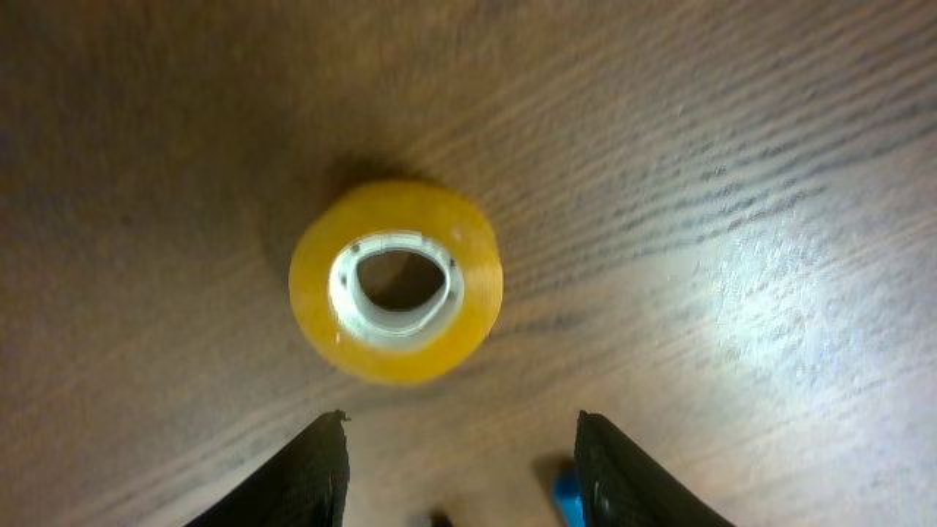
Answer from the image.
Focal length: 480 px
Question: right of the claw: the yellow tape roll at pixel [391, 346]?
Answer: No.

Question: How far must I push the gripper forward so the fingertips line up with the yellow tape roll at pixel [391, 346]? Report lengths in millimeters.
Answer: 38 mm.

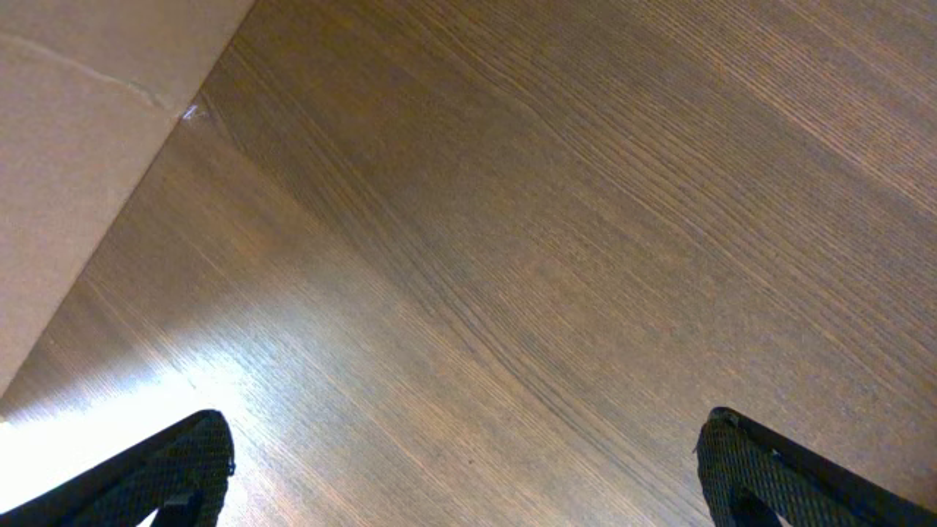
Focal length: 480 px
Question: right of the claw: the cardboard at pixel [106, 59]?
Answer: No.

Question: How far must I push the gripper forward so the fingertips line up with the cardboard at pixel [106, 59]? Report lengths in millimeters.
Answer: 322 mm.

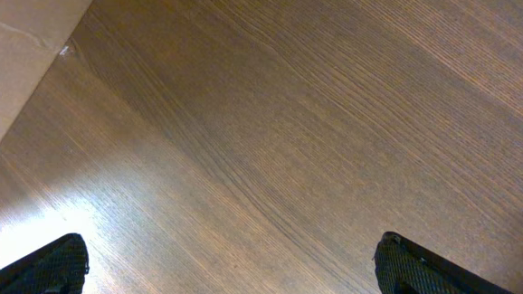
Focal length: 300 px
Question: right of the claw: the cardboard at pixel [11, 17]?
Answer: No.

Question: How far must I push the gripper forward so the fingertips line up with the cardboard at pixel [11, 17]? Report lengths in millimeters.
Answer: 322 mm.

